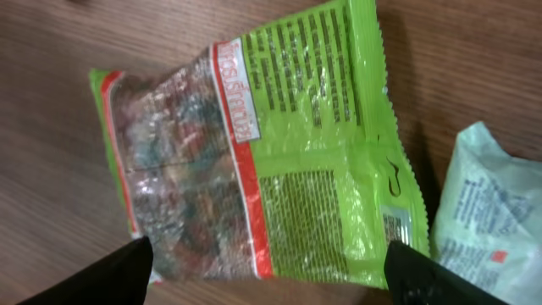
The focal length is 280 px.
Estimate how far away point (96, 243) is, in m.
0.201
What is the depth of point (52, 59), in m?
0.183
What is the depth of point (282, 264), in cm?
13.2
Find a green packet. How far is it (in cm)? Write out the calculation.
Pixel: (260, 166)
Edges: (231, 40), (289, 277)
Size in pixels = √((289 − 231)² + (277 − 40)²) = 244 px
Real size ≈ 11.4 cm
Depth = focal length × real size / size in pixels = 280 × 11.4 / 244 = 13.1 cm
